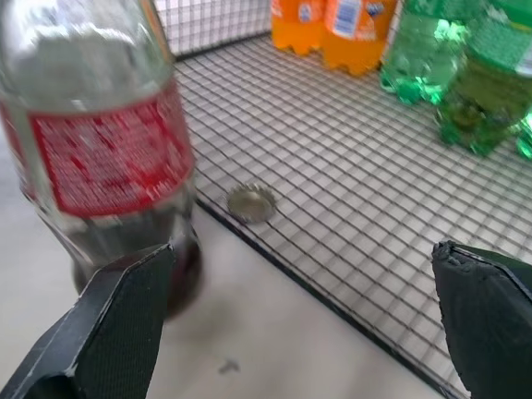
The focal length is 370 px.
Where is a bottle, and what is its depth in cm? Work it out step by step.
Location: (357, 23)
Opposite edges: (324, 32), (386, 39)
Apparent span = sqrt((386 - 324)^2 + (39 - 32)^2) = 62 px
Real span ≈ 5.4 cm
Distance = focal length * real span / apparent span = 370 * 5.4 / 62 = 32.2 cm
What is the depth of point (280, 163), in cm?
24.8
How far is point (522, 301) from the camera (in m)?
0.065
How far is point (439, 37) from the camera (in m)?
0.276
